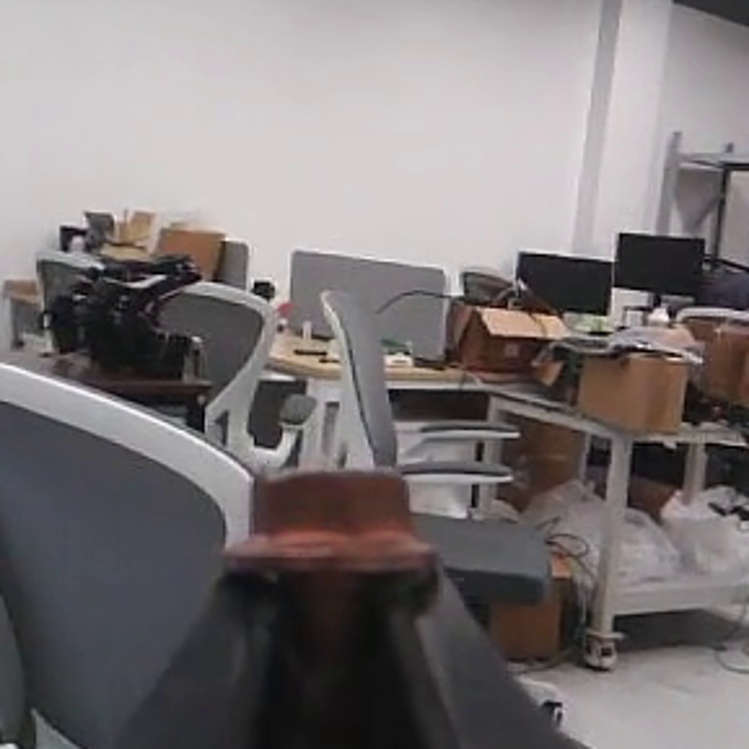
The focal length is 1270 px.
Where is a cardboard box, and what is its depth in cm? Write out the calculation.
Location: (501, 343)
Edge pixels: (454, 336), (544, 345)
Span in the image = √((544 − 454)² + (345 − 336)²) = 90 px
Physical span ≈ 25.9 cm
Distance from the camera = focal length × physical span ÷ span in the image = 1270 × 25.9 ÷ 90 = 365.5 cm
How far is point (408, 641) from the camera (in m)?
0.100
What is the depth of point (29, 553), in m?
1.234
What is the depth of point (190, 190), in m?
5.091
